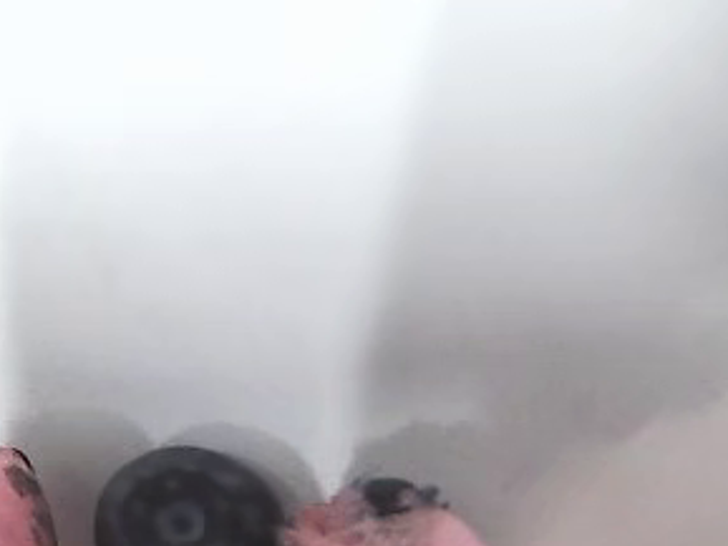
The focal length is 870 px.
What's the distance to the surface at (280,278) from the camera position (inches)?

~5.6 inches

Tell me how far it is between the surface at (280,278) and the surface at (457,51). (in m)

~0.046 metres

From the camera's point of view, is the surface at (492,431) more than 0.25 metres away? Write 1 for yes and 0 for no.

0

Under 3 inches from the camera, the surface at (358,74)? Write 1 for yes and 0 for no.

0

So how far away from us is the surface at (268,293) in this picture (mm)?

~142 millimetres

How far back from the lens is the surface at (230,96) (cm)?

~14.1 centimetres

